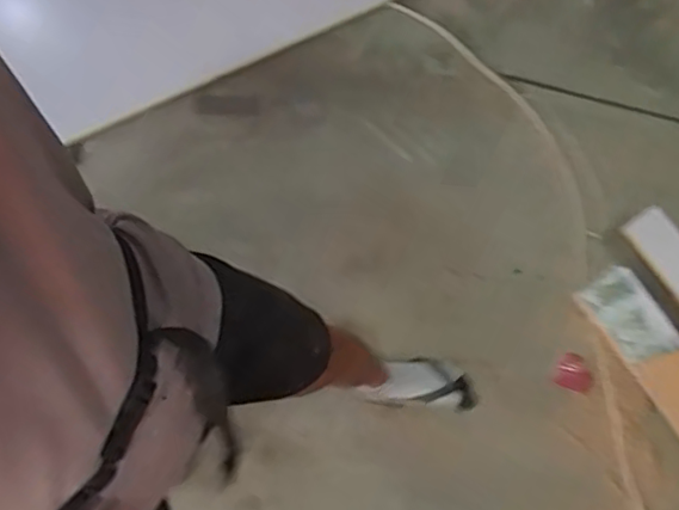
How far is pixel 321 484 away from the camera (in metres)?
1.520

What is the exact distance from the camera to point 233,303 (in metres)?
0.752

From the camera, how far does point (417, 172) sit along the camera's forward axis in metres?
1.801

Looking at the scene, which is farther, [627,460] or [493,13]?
[493,13]

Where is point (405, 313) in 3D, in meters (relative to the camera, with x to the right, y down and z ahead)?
(0.162, 0.144, 1.664)

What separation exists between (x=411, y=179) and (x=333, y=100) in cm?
32.8

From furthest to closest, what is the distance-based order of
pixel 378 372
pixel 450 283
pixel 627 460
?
1. pixel 450 283
2. pixel 627 460
3. pixel 378 372

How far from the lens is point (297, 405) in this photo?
1564mm

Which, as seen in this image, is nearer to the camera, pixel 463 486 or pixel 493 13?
pixel 463 486

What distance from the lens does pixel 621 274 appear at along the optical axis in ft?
5.286

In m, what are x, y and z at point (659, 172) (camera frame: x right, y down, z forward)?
(0.883, -0.228, 1.816)

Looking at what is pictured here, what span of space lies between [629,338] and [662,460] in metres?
0.273

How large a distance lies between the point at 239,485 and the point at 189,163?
0.792 meters

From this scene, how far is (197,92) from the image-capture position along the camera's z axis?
72.53 inches

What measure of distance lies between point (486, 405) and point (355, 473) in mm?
337

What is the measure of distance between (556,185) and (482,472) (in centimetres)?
73.1

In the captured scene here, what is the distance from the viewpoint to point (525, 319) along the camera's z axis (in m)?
1.615

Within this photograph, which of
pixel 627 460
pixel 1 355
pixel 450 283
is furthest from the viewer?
pixel 450 283

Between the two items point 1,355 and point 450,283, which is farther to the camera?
point 450,283

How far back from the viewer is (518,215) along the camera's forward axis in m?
1.694

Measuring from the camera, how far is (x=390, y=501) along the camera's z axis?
4.893ft

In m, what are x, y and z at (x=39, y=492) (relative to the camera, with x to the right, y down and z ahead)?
(-0.173, 0.138, 0.407)

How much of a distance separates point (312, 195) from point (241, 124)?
0.277m
